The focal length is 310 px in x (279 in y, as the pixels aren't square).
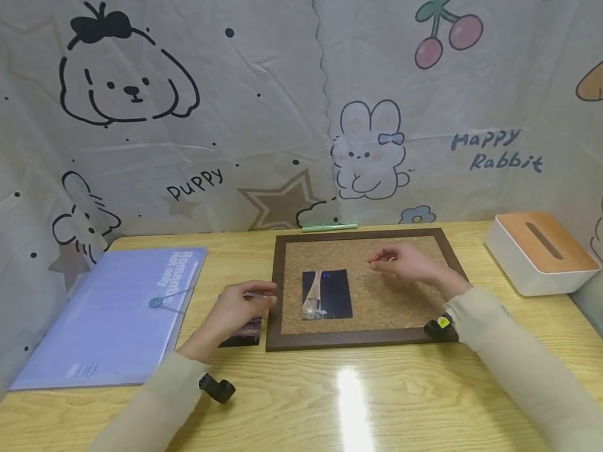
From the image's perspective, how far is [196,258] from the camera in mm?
723

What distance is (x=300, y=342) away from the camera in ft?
1.779

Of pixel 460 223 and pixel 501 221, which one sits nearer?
pixel 501 221

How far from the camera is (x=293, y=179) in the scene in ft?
2.231

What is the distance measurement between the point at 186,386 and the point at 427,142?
617 mm

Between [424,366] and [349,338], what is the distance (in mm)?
131

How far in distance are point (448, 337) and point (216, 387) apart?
35.6 centimetres

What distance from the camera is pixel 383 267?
0.529 metres

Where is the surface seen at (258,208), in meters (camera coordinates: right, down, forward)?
(-0.099, -0.045, 0.737)

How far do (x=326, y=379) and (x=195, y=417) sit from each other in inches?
8.02

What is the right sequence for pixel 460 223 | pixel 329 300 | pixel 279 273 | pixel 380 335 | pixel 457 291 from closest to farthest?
1. pixel 457 291
2. pixel 380 335
3. pixel 329 300
4. pixel 279 273
5. pixel 460 223

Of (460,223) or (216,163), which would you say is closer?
(216,163)

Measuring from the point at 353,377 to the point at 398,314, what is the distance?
0.149m

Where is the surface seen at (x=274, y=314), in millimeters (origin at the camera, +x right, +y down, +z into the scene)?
(-50, 183, 581)

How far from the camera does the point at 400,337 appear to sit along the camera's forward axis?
0.531 metres

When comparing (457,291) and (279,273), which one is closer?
(457,291)

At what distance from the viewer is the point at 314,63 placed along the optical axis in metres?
0.518

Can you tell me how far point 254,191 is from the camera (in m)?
0.700

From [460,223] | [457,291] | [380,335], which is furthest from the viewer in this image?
[460,223]

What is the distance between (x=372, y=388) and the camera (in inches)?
18.88

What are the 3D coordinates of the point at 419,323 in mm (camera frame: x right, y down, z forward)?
(214, 196, 546)

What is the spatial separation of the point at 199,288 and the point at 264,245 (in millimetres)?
176

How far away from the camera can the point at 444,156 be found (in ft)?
2.075
